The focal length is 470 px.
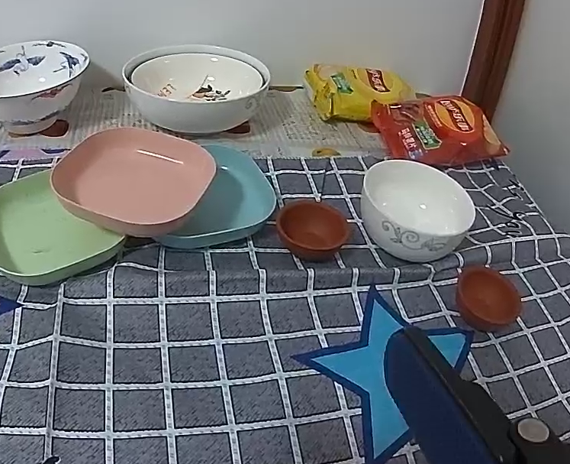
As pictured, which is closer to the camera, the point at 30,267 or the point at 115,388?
the point at 115,388

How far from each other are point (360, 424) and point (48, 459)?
22.4 cm

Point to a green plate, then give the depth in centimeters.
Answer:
(46, 235), 41.1 centimeters

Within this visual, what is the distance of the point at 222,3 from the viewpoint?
25.01 inches

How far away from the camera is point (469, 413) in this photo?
8.4 cm

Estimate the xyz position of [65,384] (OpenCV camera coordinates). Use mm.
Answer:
(-156, 115, 305)

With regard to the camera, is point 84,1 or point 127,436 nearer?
point 127,436

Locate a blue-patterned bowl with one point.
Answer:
[24,82]

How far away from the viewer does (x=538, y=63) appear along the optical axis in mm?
693

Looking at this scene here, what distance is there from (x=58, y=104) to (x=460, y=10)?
0.687 meters

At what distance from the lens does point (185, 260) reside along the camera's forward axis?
42.1 cm

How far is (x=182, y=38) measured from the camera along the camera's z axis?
0.653 m

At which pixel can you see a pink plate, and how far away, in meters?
[133,180], 0.442 meters

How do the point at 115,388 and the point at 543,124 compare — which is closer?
the point at 115,388

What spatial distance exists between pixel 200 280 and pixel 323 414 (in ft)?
0.493

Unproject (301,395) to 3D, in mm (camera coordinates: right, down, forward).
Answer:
(16, 123, 341)

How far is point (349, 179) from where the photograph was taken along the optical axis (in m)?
0.560

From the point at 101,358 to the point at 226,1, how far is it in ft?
1.759

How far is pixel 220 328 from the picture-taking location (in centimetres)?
37.8

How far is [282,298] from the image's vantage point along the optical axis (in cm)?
40.8

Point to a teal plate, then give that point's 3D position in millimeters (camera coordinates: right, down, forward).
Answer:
(225, 205), at (-63, -28, 493)

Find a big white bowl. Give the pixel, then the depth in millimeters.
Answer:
(196, 86), 659 millimeters
